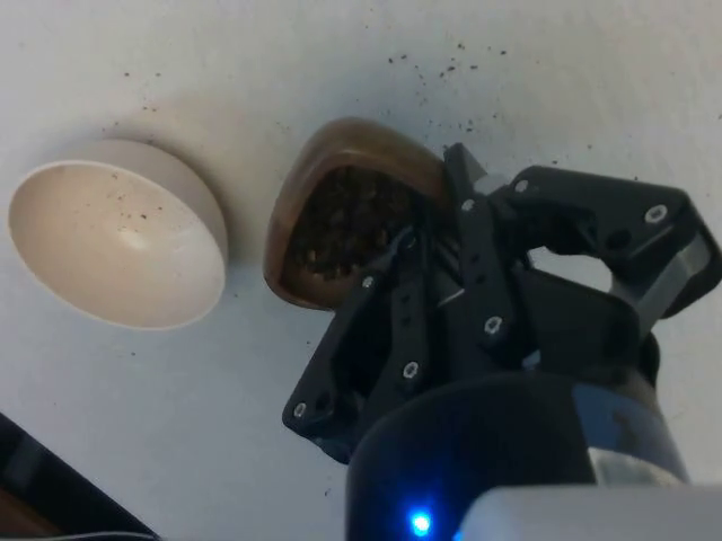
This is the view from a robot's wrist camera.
**Question:** Measured side to side, is the white bowl at (114, 237) larger than 200 millimeters?
**Answer:** No

